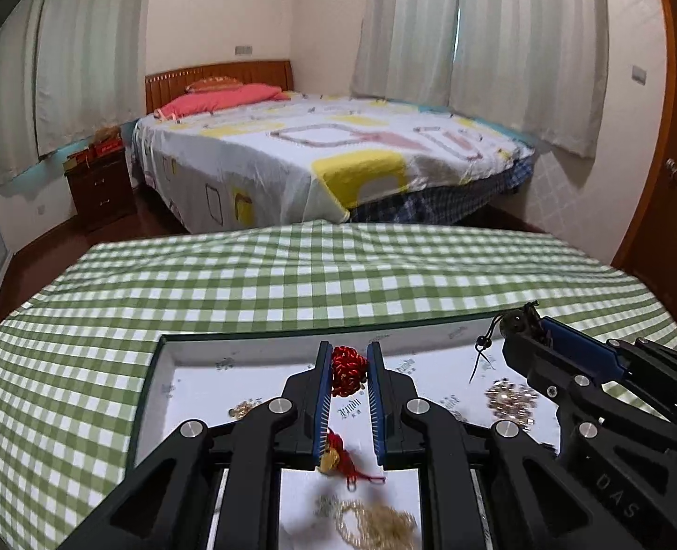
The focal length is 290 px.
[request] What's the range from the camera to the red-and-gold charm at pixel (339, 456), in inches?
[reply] 6.1 inches
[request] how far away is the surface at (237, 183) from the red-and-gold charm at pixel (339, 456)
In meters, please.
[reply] 0.571 meters
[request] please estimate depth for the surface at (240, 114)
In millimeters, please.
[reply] 1145 millimeters
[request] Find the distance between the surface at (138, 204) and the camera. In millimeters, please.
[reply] 1684 millimeters
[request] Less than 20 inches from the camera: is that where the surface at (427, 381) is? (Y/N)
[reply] Y
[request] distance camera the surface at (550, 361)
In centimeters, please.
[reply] 9.6 centimeters
